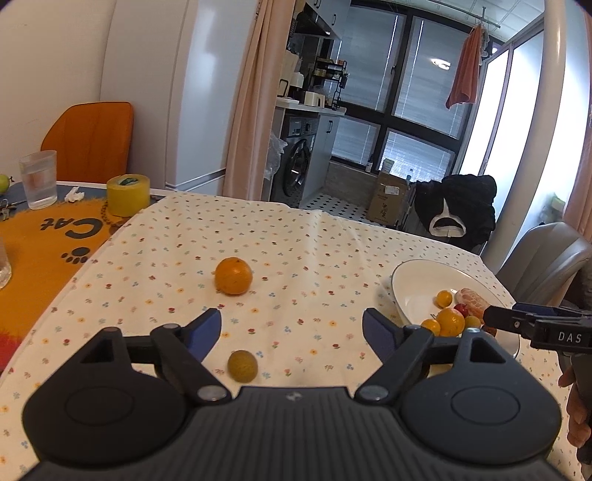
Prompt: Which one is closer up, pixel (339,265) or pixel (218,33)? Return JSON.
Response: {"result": "pixel (339,265)"}

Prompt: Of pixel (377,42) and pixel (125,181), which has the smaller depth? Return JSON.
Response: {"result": "pixel (125,181)"}

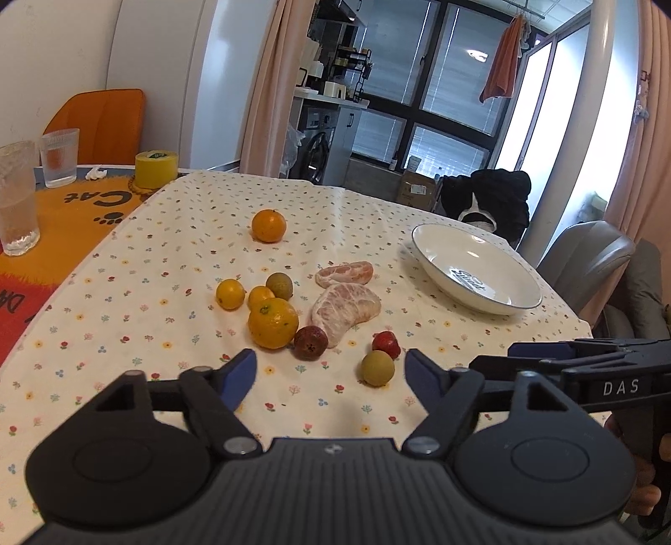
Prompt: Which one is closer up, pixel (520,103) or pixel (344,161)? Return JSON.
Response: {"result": "pixel (520,103)"}

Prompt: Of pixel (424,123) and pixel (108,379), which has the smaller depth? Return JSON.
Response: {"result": "pixel (108,379)"}

